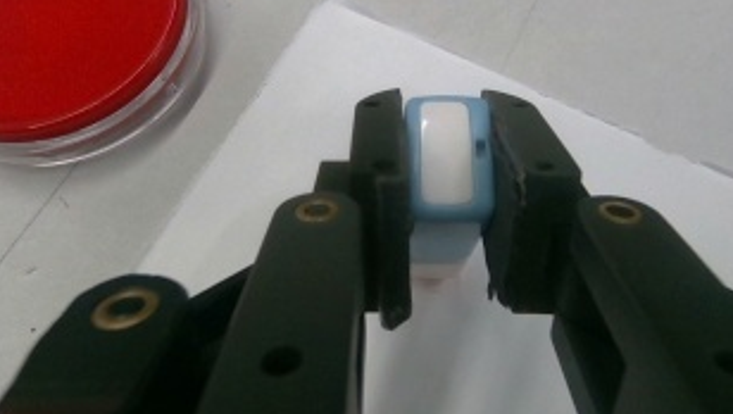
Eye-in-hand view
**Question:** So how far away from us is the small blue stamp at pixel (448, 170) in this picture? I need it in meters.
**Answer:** 0.098 meters

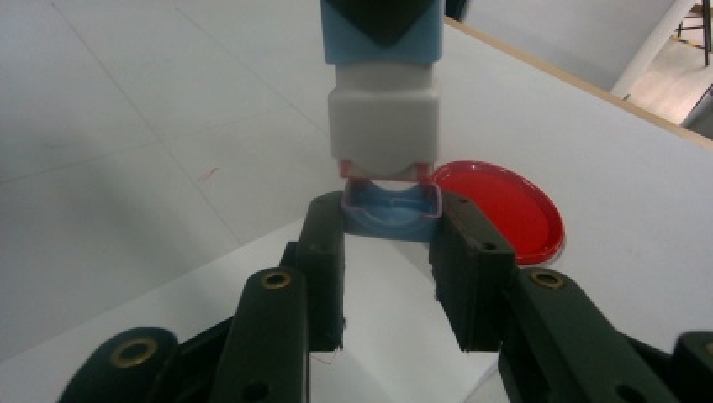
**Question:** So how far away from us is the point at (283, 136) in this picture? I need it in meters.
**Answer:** 0.233 meters

